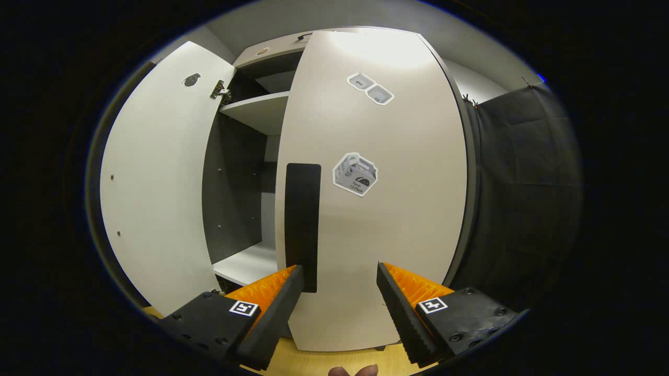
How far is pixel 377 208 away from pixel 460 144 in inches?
6.19

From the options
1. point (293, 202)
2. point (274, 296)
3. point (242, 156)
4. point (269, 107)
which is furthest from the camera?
point (242, 156)

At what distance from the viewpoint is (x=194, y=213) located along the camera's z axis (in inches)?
10.47

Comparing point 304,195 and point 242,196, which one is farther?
point 242,196

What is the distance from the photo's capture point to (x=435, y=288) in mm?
81

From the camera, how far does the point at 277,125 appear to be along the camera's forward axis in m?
0.45

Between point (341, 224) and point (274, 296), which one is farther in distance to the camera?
point (341, 224)

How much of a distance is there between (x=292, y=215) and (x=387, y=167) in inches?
4.54

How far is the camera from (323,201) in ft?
0.55

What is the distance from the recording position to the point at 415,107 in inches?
6.66

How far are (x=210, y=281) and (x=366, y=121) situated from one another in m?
0.51

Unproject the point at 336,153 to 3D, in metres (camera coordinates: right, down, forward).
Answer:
(0.002, -0.045, 0.168)

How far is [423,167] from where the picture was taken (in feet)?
0.56

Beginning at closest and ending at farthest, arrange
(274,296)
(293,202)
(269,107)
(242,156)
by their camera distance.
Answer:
1. (274,296)
2. (293,202)
3. (269,107)
4. (242,156)

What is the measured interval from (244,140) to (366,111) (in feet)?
1.37

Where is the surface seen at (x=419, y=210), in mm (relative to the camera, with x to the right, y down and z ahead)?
(97, 24, 173)

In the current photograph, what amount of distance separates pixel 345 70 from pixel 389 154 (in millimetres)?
145

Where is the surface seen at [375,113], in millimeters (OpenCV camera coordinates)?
(46, -103, 168)

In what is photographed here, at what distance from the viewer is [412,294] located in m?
0.08

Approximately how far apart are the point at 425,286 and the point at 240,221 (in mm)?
508

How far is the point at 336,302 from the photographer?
17.5 centimetres

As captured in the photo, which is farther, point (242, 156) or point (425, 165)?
point (242, 156)

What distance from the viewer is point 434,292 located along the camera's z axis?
7.6 cm
